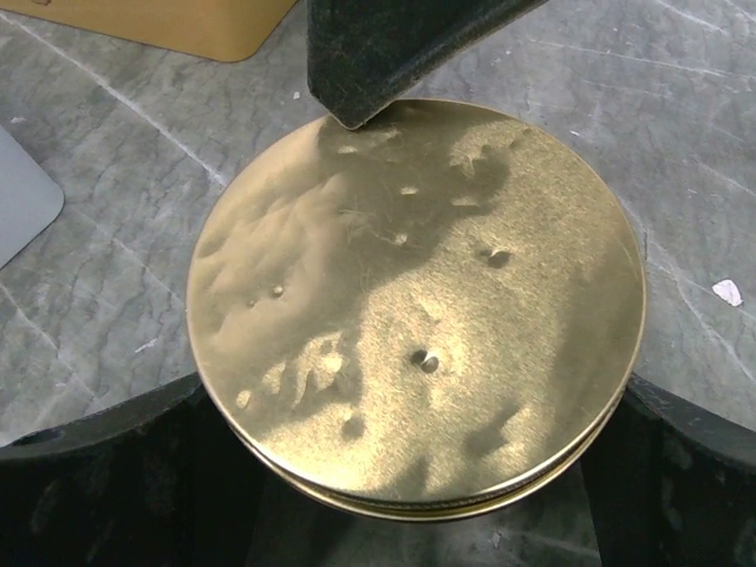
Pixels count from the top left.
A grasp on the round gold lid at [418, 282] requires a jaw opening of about 7.7 centimeters.
